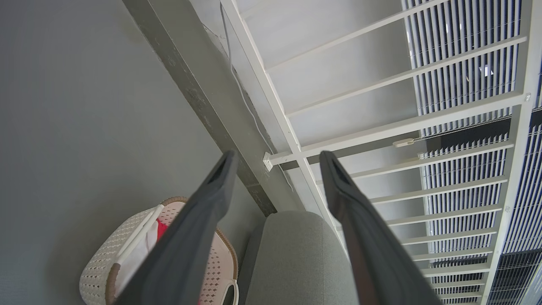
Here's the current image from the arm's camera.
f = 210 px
Question: Would the point at [161, 80] be farther from the viewpoint than the point at [458, 207]? Format: JSON
Answer: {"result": false}

Question: How far is the point at [340, 214] from me, looking through this camera? In metres, please. Format: JSON
Answer: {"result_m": 0.080}

Question: Does the point at [117, 63] appear deeper in the image than the point at [106, 273]? Format: JSON
Answer: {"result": true}

Question: If I'm looking through this camera, how far away is the point at [314, 115]? In metres, please. Format: JSON
Answer: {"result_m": 1.086}

